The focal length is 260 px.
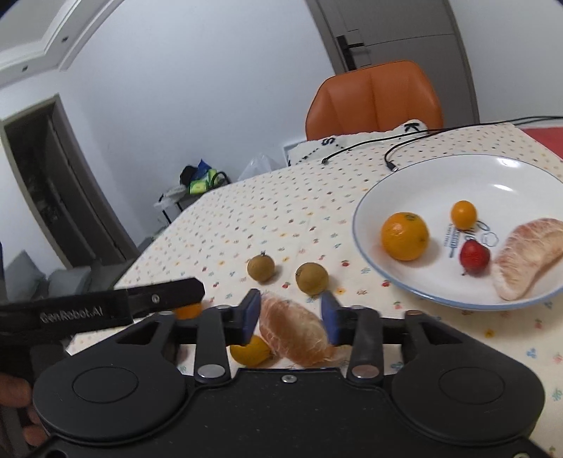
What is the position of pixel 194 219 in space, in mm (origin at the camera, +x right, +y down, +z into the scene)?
(-180, -26, 480)

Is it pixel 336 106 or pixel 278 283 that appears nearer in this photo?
pixel 278 283

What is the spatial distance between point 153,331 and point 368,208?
7.71 inches

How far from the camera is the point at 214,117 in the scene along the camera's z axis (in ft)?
5.595

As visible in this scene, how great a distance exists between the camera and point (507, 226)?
16.8cm

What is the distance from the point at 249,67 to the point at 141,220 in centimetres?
189.7

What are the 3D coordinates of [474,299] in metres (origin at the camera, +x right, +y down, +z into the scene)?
(0.118, 0.043, 0.134)

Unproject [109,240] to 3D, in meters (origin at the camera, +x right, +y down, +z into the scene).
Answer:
(-1.962, 0.074, 2.396)

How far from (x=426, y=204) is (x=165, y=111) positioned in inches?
82.07

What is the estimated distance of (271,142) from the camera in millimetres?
1732

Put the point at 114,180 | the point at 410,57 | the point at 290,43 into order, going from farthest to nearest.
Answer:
the point at 114,180
the point at 290,43
the point at 410,57

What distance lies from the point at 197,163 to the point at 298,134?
84.5 centimetres

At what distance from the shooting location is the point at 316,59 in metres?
1.350

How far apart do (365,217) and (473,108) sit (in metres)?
1.682

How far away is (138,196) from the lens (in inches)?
90.26

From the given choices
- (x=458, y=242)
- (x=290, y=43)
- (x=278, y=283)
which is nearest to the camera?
(x=458, y=242)

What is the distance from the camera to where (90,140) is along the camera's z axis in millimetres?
2004

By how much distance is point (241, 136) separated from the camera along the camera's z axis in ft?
5.759

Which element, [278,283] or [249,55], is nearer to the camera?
[278,283]

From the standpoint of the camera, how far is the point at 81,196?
83.75 inches

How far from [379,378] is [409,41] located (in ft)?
5.671

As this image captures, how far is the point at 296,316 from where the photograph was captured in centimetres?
11.8

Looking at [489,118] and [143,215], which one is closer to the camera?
[489,118]
